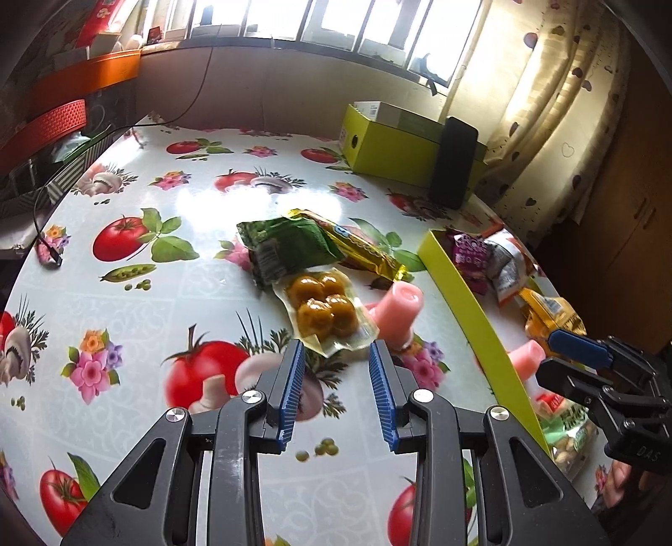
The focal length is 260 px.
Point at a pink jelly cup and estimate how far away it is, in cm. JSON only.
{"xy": [395, 313], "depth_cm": 17.6}
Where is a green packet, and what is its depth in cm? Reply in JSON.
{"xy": [283, 247], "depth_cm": 20.1}
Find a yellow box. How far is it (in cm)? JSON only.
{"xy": [374, 148], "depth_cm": 37.8}
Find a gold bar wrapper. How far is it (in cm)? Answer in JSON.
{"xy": [360, 251], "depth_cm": 23.5}
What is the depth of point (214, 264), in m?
0.20
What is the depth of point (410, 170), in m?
0.41
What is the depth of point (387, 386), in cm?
8.6
